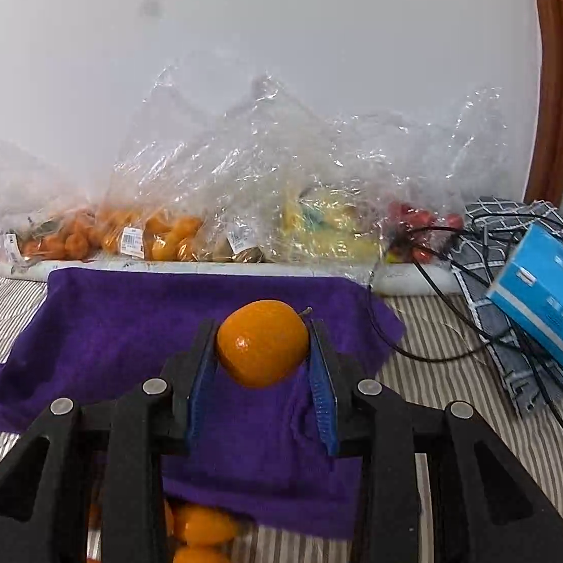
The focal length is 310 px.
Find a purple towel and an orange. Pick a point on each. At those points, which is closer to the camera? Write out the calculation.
Purple towel: at (102, 332), depth ≈ 30.0 cm
Orange: at (262, 342), depth ≈ 10.0 cm
Comparison: 10.0 < 30.0
Closer to the camera: orange
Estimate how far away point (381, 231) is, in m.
0.279
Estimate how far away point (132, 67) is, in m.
0.357
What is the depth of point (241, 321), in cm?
10.6
